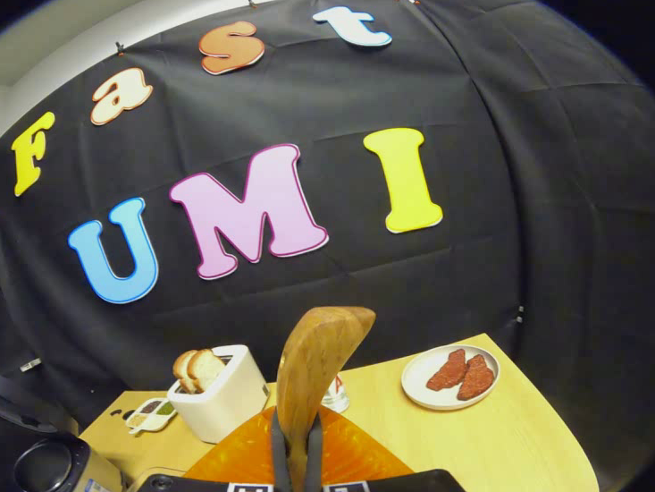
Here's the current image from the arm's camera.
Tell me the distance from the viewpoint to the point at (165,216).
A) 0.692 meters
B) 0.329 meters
A
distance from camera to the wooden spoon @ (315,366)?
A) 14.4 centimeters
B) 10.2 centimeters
B
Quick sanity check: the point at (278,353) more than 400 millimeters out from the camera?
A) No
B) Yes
B
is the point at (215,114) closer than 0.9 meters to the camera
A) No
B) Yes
B
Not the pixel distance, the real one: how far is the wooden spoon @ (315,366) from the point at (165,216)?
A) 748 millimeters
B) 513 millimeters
A
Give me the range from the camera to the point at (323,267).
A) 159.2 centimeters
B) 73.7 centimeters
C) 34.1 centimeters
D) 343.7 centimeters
B
